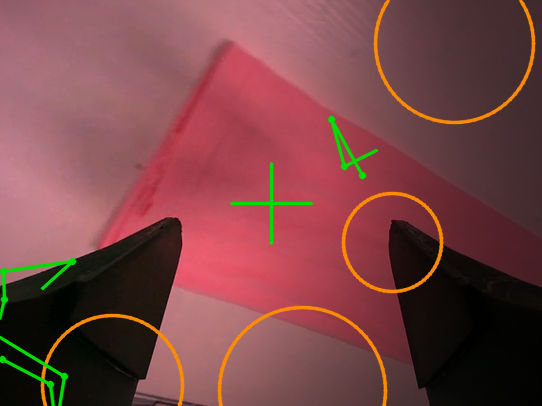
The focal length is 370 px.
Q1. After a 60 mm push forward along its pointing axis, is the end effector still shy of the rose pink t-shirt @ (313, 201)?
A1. Yes

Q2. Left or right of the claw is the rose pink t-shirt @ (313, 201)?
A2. I'd say right.

